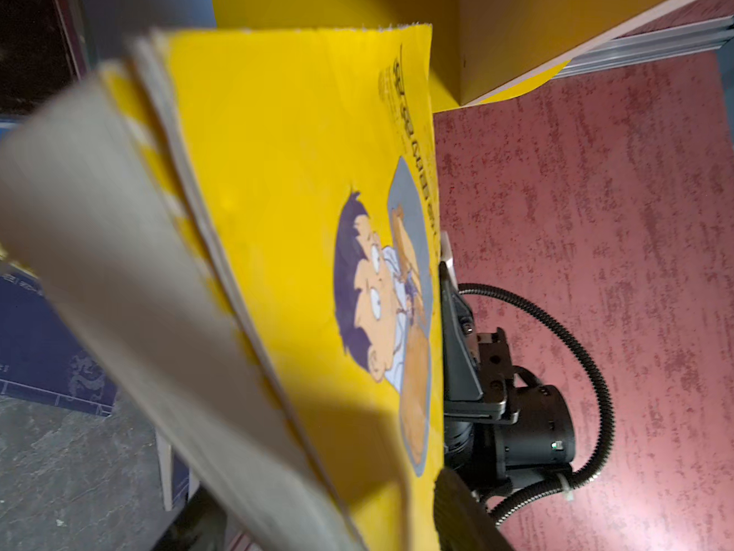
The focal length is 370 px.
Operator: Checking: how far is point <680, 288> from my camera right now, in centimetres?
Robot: Maybe 72.7 centimetres.
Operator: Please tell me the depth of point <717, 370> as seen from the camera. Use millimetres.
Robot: Around 713 millimetres.
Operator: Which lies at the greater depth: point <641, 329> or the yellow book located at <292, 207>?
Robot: Point <641, 329> sits farther back.
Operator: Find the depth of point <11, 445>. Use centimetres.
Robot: About 27.0 centimetres from the camera.
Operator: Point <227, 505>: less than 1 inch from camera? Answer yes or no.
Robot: no
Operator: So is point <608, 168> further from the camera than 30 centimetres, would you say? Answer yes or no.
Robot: yes
